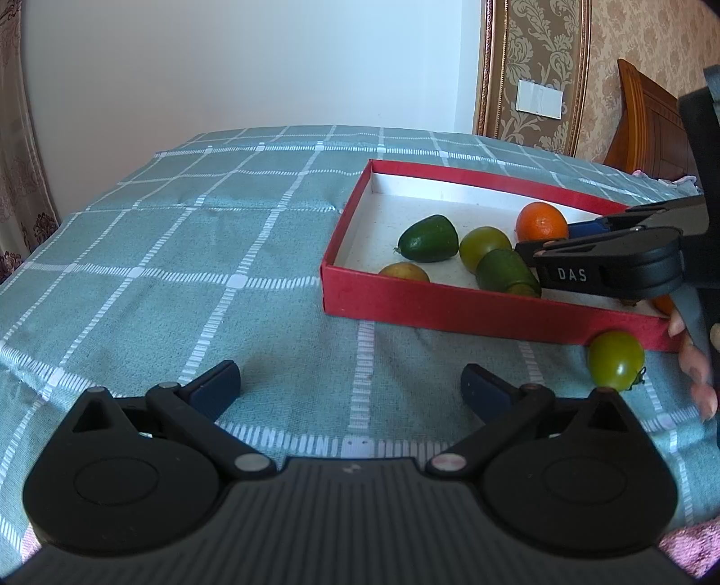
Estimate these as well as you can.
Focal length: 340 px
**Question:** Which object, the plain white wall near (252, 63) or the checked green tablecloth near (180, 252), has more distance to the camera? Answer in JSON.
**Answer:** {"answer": "plain white wall"}

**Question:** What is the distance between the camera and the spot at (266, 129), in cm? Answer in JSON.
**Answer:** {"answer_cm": 59.1}

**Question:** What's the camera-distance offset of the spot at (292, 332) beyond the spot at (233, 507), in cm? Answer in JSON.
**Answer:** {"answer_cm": 13.0}

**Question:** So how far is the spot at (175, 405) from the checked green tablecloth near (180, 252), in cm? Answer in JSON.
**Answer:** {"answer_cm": 19.3}

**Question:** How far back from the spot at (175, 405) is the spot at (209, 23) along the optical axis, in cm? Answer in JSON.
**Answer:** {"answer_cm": 48.4}

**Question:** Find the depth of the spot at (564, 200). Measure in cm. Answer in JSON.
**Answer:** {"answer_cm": 29.0}

